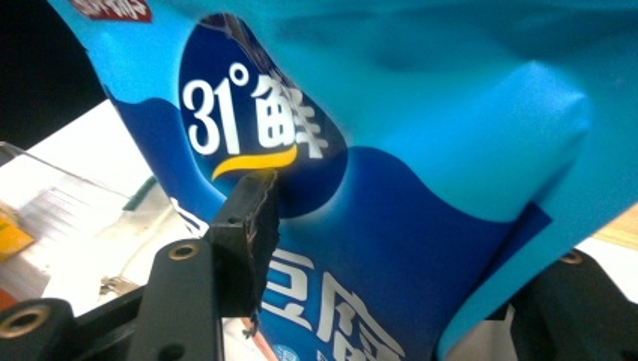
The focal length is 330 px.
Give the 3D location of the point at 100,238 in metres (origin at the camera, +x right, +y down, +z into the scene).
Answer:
(-0.140, 0.037, 0.208)

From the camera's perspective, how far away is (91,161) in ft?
1.497

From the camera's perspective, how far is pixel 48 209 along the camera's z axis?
1.303 feet

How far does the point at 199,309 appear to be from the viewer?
0.055 m

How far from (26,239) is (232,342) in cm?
27.6

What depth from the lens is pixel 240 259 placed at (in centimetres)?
7.5

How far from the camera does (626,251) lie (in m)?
0.261

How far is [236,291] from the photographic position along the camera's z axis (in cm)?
7.6

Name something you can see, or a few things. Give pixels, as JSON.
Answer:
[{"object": "blue snack bag", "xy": [422, 187]}]

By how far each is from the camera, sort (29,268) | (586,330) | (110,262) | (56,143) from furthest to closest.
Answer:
(56,143)
(29,268)
(110,262)
(586,330)

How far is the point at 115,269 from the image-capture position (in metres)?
0.218

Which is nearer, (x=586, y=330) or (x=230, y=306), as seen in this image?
(x=586, y=330)

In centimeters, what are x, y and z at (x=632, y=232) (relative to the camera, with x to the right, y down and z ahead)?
(26.1, 4.4, 27.0)

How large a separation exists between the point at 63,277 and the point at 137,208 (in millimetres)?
62

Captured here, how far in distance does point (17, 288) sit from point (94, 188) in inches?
5.20

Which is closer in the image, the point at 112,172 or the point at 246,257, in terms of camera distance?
the point at 246,257

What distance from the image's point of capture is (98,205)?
39.1 cm

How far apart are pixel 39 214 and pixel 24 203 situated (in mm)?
41
